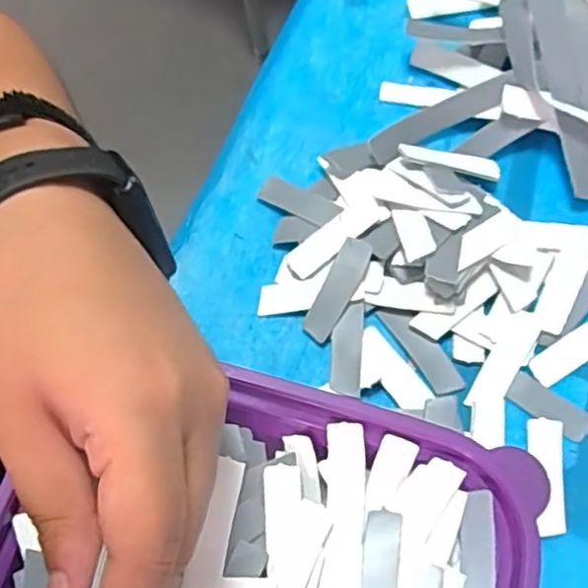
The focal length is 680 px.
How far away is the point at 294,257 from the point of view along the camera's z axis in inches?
12.13

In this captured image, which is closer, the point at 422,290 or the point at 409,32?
the point at 422,290

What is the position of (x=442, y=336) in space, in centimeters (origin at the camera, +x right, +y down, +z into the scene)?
(6.5, 1.9, 30.2)

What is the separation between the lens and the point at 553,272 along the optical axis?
314 millimetres

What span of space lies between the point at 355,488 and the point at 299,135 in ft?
0.594

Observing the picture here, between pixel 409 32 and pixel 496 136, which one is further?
pixel 409 32

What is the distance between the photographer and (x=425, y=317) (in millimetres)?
302

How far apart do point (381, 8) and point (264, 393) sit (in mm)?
244

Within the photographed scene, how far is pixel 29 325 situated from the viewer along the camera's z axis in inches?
6.78

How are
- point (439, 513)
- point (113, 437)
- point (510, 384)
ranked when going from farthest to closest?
point (510, 384) > point (439, 513) > point (113, 437)

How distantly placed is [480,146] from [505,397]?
124mm

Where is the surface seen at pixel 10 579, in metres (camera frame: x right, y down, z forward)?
(-0.097, 0.098, 0.222)

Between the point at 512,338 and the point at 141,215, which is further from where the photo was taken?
the point at 512,338

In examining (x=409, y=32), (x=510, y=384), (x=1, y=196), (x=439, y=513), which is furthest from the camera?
(x=409, y=32)

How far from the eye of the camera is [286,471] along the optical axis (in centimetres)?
24.9

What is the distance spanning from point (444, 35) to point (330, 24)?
0.062 meters

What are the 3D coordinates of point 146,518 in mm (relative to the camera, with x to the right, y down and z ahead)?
(-35, 53, 155)

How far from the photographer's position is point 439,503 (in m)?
0.240

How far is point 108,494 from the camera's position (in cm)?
15.6

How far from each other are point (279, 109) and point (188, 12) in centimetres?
124.7

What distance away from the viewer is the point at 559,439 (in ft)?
0.940

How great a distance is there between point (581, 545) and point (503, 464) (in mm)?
57

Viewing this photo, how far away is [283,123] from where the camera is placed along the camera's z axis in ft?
1.142
